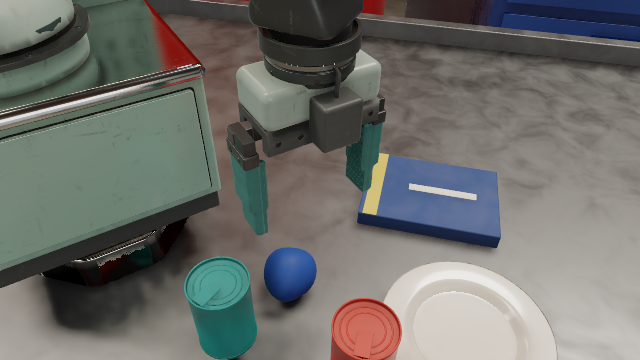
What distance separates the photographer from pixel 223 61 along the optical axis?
0.964m

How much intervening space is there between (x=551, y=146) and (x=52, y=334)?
0.739 meters

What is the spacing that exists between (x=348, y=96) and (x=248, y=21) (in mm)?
860

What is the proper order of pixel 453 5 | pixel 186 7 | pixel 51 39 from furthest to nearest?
pixel 453 5
pixel 186 7
pixel 51 39

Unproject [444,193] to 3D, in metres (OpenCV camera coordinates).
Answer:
(0.168, 0.018, 0.638)

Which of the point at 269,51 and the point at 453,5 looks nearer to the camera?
the point at 269,51

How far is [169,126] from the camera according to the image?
46.1 centimetres

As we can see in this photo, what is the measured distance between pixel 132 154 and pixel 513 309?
43.1 cm

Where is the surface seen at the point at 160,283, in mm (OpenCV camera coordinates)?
(-186, 121, 551)

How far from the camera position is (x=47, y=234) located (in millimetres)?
458

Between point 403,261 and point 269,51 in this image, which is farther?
point 403,261

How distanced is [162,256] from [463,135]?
505 millimetres

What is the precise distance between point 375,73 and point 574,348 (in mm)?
376

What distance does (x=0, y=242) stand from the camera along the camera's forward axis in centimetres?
43.7

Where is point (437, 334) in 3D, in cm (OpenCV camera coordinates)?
(12.5, 16.4, 50.0)

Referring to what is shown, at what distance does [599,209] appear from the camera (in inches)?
25.69

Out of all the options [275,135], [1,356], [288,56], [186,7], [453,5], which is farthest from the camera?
[453,5]

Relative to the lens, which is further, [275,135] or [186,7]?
[186,7]

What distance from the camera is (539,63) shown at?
0.974 m

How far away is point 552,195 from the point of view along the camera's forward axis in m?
0.673

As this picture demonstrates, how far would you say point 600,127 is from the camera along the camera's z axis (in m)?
0.802

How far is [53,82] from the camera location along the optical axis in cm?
41.2

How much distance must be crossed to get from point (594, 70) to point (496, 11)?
0.451 m
